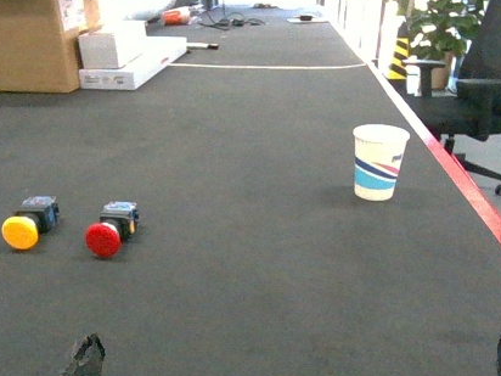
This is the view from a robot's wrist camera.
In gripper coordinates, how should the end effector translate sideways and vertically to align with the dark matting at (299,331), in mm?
Right by 29 mm, down by 221 mm.
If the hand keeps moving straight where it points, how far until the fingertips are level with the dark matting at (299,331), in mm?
269 mm.
